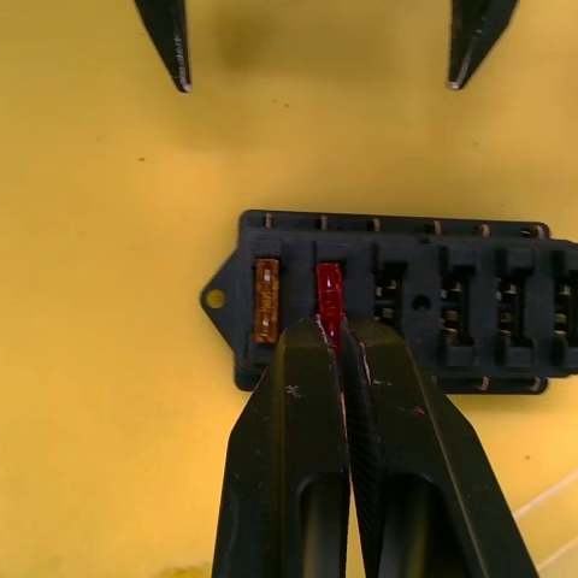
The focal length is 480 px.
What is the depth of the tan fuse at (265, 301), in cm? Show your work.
Physical span ≈ 1.9 cm
Edge pixels: (265, 259), (265, 343)
Apparent span = 343 - 259 = 84 px
Distance = focal length × physical span / apparent span = 480 × 1.9 / 84 = 10.9 cm
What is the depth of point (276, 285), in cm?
10.9
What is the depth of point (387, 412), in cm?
6.5
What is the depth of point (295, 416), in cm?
6.3
